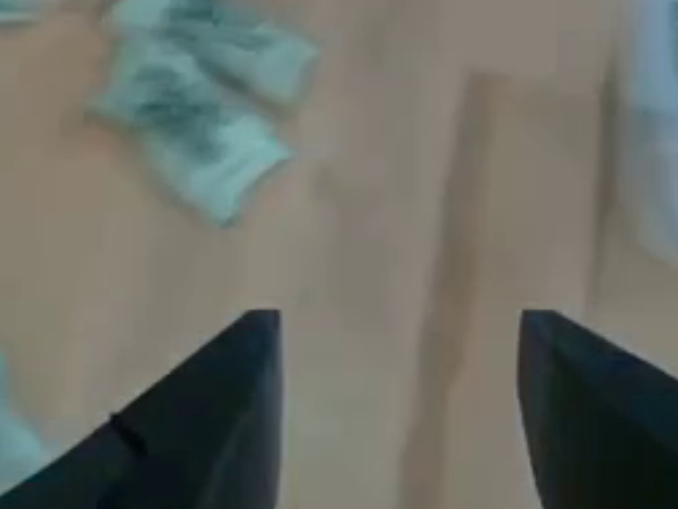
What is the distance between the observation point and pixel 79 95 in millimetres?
240

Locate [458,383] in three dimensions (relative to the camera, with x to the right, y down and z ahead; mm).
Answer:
(31, 33, 229)

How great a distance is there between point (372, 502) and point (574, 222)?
3.77 inches

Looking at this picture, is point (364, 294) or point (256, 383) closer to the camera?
point (256, 383)

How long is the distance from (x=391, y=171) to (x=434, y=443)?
0.075 meters

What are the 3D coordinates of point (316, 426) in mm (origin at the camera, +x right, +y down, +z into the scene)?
(-6, 42, 221)

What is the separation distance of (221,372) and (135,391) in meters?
0.137

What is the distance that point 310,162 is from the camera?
0.243 metres

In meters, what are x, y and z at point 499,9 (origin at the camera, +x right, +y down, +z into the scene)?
(0.049, -0.076, 0.268)

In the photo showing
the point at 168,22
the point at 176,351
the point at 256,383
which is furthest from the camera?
the point at 168,22

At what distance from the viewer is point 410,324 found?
0.232 m

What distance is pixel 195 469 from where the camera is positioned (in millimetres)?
69

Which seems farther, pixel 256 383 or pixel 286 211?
pixel 286 211

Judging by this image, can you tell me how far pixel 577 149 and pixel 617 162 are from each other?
0.041 ft

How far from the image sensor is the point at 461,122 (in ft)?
0.832

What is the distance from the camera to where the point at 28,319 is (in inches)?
8.63

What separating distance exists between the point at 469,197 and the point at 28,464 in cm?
13.2

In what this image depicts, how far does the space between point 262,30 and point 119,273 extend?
0.077 metres

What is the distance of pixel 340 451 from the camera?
8.64 inches

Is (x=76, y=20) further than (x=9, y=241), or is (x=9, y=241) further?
(x=76, y=20)

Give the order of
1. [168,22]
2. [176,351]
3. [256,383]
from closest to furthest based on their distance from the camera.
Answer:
[256,383] → [176,351] → [168,22]

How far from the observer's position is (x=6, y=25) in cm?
24.4

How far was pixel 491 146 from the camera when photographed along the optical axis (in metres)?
0.253
